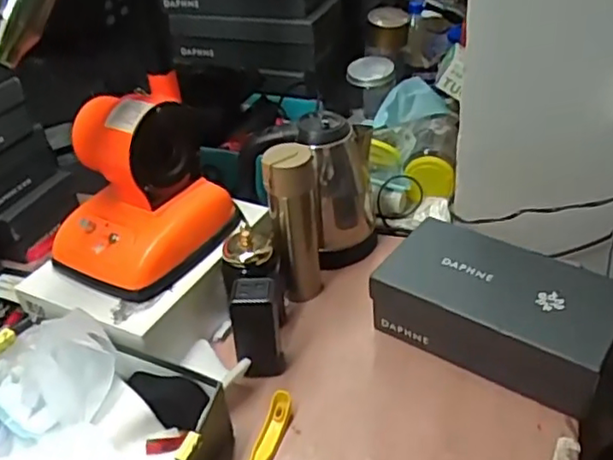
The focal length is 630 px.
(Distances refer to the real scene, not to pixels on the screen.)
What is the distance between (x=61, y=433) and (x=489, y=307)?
514 mm

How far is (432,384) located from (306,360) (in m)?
0.165

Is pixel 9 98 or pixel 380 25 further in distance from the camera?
pixel 380 25

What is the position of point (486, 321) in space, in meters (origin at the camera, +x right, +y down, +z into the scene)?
(0.215, 0.110, 0.747)

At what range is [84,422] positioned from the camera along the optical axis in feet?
2.368

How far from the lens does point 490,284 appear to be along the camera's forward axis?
0.796 meters

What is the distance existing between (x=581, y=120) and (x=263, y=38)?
576mm

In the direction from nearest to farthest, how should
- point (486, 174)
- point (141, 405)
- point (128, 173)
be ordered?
1. point (141, 405)
2. point (128, 173)
3. point (486, 174)

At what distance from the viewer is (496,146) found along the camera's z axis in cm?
104.2

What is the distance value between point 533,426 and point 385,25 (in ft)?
2.619

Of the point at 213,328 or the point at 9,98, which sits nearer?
the point at 213,328

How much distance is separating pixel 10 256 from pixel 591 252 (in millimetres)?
931

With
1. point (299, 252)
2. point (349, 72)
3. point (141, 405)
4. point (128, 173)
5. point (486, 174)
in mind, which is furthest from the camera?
point (349, 72)

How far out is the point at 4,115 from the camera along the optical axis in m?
0.986

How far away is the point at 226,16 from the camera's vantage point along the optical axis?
1.150 m

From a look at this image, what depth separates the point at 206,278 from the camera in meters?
0.853

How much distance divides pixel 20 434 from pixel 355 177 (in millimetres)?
571

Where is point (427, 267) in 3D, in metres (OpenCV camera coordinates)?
(0.158, 0.049, 0.826)

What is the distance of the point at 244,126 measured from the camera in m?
1.125

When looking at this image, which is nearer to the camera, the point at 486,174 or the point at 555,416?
the point at 555,416

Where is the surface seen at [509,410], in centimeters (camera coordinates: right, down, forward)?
(24.7, 22.0, 76.0)

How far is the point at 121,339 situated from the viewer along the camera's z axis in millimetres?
765

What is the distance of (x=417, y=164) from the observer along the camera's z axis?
1.060 meters
